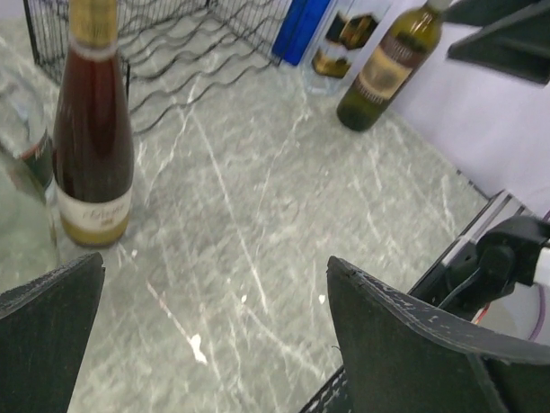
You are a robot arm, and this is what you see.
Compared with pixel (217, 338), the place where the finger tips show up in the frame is higher.
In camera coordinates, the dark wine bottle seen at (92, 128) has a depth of 30.2 cm.
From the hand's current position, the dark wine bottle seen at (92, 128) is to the left.
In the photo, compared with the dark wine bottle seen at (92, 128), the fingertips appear lower.
